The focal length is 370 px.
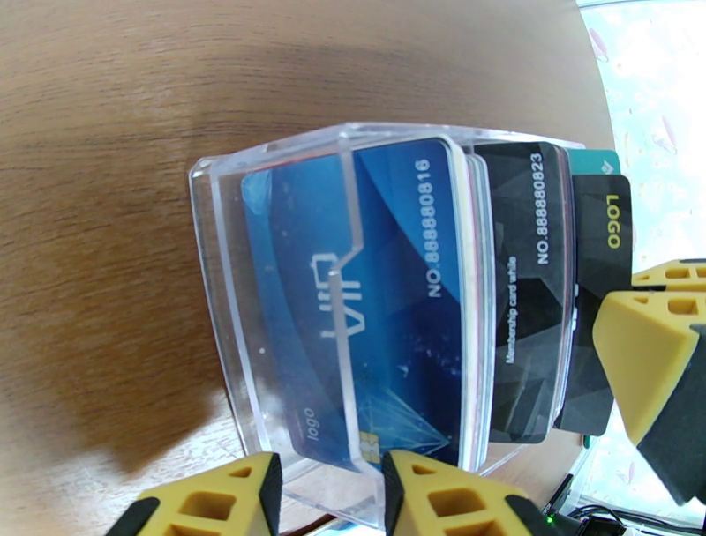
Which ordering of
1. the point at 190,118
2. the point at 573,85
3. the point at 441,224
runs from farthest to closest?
the point at 573,85, the point at 190,118, the point at 441,224

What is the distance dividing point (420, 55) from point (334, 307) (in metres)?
0.120

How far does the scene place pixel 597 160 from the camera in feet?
0.298

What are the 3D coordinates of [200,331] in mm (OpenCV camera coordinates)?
(-38, 15, 97)

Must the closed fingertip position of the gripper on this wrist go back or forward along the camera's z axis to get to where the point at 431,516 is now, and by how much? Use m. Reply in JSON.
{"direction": "back", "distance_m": 0.032}

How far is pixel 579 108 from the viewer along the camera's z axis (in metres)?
0.271

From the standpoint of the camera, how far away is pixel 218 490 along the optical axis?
0.218 feet

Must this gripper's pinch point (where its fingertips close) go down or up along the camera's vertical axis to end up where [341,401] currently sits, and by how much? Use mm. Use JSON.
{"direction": "up", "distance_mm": 17}

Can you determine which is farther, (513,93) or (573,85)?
(573,85)

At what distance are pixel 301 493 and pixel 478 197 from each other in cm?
10.5

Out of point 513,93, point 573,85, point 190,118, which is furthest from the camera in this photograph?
point 573,85

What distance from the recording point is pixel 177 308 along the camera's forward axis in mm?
93

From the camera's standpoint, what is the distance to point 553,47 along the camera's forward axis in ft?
0.781

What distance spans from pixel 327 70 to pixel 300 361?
9.2 cm

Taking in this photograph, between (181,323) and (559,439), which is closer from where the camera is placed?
(181,323)

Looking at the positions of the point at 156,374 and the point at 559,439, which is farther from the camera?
the point at 559,439

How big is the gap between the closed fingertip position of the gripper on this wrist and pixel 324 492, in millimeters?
27

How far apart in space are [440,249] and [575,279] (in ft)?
0.204

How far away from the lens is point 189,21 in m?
0.081

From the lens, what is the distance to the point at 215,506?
6.8cm

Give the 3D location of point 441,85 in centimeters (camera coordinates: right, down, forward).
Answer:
(4.6, -8.6, 14.5)

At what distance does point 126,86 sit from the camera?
2.97 inches

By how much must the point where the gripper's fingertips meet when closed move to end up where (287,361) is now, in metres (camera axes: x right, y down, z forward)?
(-0.016, -0.026, 0.008)

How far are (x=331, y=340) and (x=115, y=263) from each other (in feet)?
0.190

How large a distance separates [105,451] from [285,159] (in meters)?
0.094

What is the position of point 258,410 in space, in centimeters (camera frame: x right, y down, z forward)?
(-2.4, 4.1, 10.8)

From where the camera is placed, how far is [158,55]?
0.258 ft
